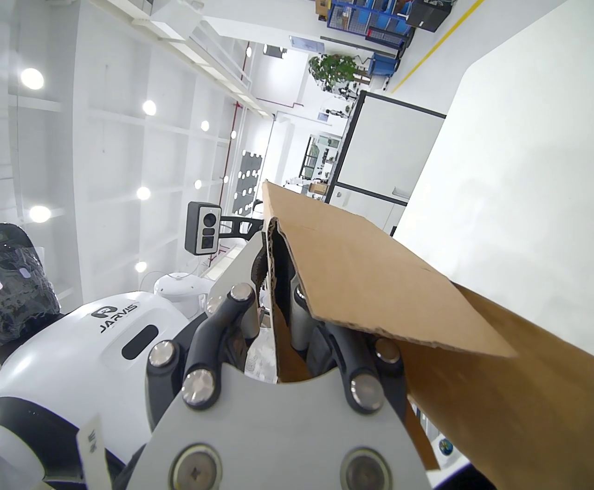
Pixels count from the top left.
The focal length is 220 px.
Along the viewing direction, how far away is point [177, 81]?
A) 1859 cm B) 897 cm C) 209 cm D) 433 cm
D) 433 cm

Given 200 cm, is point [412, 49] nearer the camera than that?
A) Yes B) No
B) No

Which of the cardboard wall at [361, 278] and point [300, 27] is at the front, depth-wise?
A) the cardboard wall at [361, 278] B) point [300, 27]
A) the cardboard wall at [361, 278]

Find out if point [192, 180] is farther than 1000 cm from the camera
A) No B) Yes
A) No

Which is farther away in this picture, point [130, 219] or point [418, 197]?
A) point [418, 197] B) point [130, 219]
B) point [130, 219]

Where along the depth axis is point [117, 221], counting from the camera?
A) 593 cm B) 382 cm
B) 382 cm

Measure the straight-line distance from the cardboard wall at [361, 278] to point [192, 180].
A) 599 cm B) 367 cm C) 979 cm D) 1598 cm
A) 599 cm

